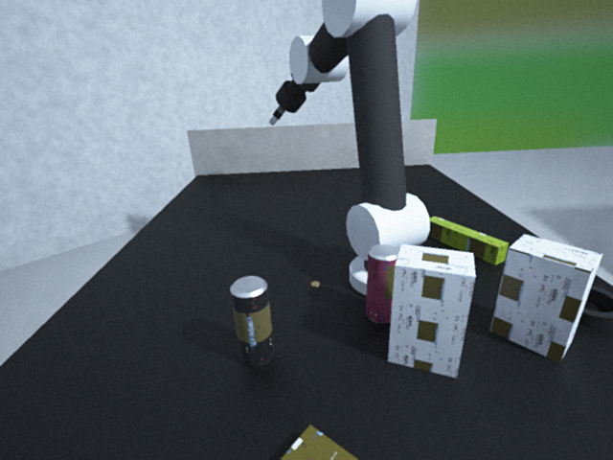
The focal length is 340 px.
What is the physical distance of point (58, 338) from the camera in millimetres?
602

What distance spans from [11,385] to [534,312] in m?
0.789

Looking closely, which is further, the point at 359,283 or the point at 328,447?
the point at 359,283

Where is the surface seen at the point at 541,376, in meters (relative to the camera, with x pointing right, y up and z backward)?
(0.335, -0.208, -0.486)

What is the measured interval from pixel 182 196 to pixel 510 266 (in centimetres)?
114.1

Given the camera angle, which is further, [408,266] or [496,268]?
[496,268]

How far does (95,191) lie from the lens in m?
2.521

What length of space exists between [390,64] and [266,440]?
0.587m

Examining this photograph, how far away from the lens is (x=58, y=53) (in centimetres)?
217.1

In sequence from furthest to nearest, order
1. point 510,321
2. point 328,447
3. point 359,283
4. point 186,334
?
point 359,283 → point 186,334 → point 510,321 → point 328,447

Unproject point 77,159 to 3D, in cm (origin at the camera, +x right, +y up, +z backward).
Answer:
(-160.6, 49.3, -238.9)

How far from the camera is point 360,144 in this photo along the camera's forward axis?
62.1 centimetres

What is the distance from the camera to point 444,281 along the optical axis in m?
0.436

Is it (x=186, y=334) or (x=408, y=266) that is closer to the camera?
(x=408, y=266)

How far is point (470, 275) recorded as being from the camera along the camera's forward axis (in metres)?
0.421

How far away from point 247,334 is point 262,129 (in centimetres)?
121.2

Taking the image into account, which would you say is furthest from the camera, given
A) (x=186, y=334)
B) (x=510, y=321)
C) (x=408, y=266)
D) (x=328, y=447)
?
(x=186, y=334)

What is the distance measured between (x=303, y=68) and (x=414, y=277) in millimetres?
631

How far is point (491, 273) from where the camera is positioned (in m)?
0.734

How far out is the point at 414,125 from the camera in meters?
1.546

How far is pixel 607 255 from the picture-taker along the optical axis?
83.16 inches

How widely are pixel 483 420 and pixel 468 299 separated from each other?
0.151m

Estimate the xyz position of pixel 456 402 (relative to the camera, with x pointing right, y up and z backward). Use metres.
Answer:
(0.199, -0.229, -0.454)
